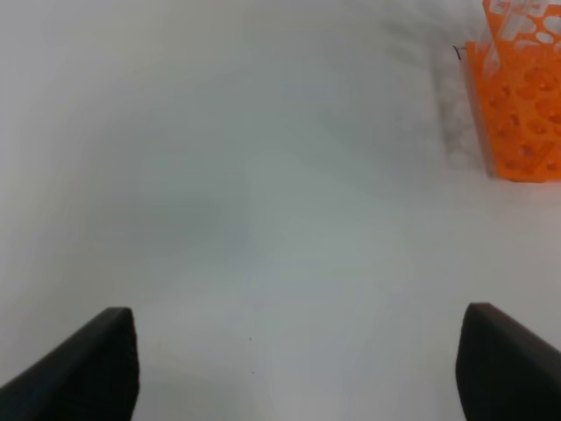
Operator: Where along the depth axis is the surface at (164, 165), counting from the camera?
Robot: 42.1 centimetres
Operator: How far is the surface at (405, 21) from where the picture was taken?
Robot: 57.9 centimetres
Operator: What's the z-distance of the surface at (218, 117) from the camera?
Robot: 46.0 centimetres
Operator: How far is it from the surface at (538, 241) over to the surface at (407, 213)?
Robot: 9.9 centimetres
